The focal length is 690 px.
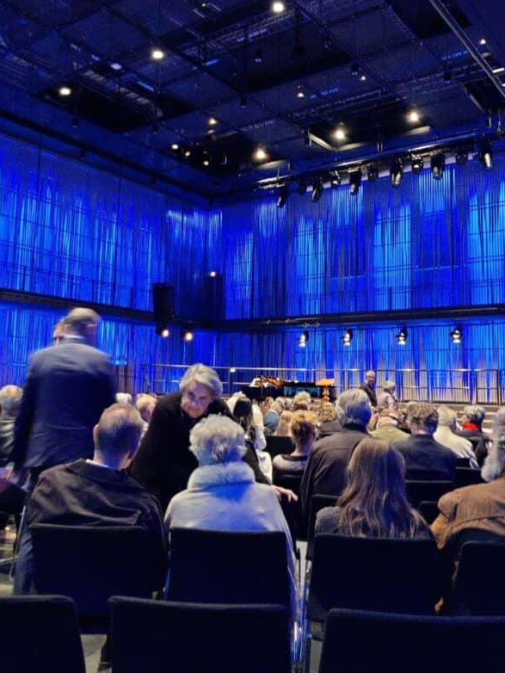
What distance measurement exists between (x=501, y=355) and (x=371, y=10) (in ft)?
32.4

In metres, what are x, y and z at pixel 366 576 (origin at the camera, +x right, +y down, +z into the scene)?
(0.50, 1.06, 3.10)

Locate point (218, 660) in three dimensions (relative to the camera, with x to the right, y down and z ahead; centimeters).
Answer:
(-10, 94, 205)

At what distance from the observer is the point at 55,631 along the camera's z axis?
6.84 ft

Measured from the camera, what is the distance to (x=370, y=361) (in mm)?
19910

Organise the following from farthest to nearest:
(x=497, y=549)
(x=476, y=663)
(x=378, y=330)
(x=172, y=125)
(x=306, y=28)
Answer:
(x=378, y=330), (x=172, y=125), (x=306, y=28), (x=497, y=549), (x=476, y=663)

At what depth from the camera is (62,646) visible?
6.94ft

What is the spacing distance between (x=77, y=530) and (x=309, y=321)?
17.4m

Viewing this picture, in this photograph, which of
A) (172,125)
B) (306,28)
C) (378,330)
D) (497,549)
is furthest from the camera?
(378,330)

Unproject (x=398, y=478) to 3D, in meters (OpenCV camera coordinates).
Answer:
(0.68, 0.66, 3.22)

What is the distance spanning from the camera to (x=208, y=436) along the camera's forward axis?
3209 mm

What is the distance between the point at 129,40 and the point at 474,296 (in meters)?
10.8

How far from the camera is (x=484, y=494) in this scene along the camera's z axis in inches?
129

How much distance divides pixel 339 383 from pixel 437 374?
282cm

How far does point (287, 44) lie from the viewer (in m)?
13.2

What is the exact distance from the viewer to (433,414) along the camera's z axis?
5.45m

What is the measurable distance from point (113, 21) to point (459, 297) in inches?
441

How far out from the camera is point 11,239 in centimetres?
1713

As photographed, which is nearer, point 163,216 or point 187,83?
point 187,83

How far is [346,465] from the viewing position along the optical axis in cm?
464

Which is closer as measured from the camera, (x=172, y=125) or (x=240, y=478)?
(x=240, y=478)

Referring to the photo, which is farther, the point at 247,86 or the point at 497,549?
the point at 247,86

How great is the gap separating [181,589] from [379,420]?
5.25 meters
